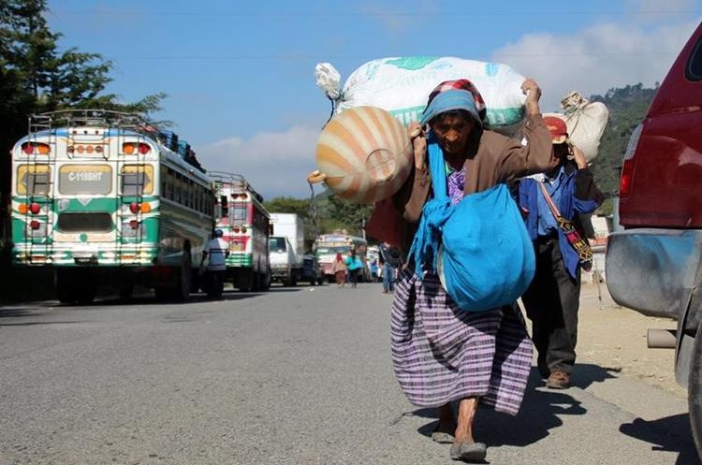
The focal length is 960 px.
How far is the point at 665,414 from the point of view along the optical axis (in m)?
6.28

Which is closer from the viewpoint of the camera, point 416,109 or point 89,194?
point 416,109

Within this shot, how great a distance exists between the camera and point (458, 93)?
4.91 m

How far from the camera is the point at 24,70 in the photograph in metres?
29.3

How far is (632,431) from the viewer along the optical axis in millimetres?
5719

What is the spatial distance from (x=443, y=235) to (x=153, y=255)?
14.6 meters

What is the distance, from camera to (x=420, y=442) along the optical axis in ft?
17.8

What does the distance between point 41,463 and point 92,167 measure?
1454cm

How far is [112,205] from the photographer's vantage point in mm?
18703

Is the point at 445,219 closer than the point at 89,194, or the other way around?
the point at 445,219

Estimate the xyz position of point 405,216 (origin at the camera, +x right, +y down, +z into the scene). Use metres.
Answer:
(0.29, -0.08, 5.07)

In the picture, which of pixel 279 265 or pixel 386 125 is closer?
pixel 386 125

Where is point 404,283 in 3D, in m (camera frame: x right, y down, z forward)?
(0.30, 0.28, 5.29)

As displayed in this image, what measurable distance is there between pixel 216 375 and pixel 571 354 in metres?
2.94

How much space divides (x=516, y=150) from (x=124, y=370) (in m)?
4.69

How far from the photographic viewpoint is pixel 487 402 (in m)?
5.07

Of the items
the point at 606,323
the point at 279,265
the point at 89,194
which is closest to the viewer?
the point at 606,323

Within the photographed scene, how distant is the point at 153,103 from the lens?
34.7 metres

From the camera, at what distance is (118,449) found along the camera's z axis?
5.19m

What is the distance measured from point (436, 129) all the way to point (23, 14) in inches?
1086

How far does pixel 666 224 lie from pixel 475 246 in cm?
93

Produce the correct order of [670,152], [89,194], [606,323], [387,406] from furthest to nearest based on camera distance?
[89,194] → [606,323] → [387,406] → [670,152]

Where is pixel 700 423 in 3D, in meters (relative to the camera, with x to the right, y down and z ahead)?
(1.39, 0.76, 3.80)
